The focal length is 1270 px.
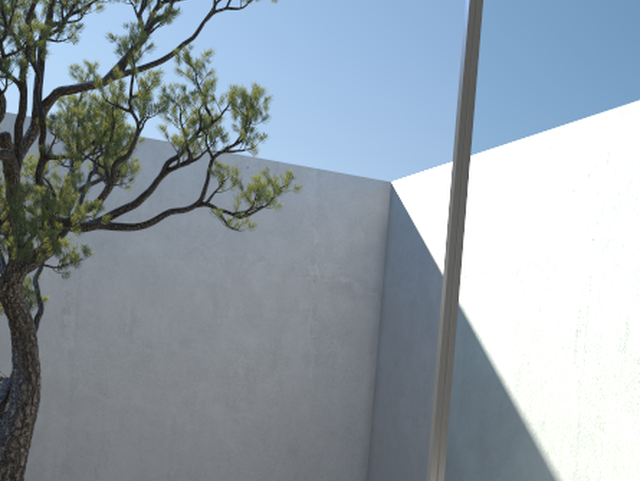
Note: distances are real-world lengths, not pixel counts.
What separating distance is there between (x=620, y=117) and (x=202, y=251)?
19.4ft

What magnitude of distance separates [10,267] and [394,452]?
15.0ft

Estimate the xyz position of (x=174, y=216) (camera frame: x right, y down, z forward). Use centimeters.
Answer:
(-103, -16, 927)

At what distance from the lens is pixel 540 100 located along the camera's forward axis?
3.58 metres

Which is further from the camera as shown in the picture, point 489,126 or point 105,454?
point 105,454

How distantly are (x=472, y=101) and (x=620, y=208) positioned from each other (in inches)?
21.8

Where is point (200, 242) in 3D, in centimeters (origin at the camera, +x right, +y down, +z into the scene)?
(-86, 2, 932)

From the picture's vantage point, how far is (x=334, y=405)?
958 centimetres

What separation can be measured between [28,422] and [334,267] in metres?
4.24

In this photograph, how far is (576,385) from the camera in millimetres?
3542

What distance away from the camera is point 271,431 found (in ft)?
30.7

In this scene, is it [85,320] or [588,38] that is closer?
[588,38]

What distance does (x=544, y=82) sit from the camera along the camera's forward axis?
11.8 ft

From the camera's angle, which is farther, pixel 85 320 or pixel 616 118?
pixel 85 320

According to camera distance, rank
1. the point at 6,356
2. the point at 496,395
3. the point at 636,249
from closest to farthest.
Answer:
the point at 496,395 → the point at 636,249 → the point at 6,356

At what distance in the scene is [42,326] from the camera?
8819 mm

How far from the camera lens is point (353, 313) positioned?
973 centimetres

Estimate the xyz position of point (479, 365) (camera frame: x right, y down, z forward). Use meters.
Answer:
(0.43, 0.33, 3.43)

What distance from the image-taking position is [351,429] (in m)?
9.62

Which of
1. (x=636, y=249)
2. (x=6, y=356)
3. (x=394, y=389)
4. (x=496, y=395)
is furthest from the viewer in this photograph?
(x=394, y=389)

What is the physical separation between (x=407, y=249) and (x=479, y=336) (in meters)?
6.10

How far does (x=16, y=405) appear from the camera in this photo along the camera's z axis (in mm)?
5785

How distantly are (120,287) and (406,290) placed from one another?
2077mm
